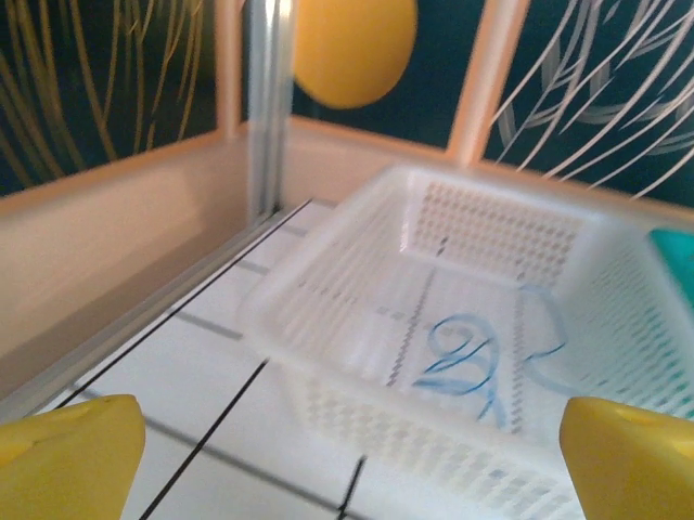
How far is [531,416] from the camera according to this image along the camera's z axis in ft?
1.05

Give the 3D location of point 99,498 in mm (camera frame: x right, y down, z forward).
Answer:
(-46, 44, 79)

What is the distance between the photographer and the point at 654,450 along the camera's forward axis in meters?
0.07

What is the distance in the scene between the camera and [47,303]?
348 millimetres

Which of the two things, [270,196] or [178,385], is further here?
[270,196]

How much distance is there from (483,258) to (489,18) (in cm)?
25.8

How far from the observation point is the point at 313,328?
1.113 ft

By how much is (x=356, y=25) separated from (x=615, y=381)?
17.91 inches

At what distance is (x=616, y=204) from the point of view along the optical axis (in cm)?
48.9

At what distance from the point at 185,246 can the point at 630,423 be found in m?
0.49

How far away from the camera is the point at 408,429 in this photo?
226mm

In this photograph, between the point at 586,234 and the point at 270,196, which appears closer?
the point at 586,234

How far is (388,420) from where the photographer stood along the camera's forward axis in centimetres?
21.7

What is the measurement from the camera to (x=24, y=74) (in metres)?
0.29

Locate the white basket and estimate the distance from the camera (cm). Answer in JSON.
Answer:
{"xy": [325, 282], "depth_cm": 33.9}

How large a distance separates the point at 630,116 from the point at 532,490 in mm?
410

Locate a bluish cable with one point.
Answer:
(477,352)

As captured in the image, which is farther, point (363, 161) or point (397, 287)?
point (363, 161)

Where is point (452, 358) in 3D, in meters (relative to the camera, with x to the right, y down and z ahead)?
(0.092, 0.082, 0.366)
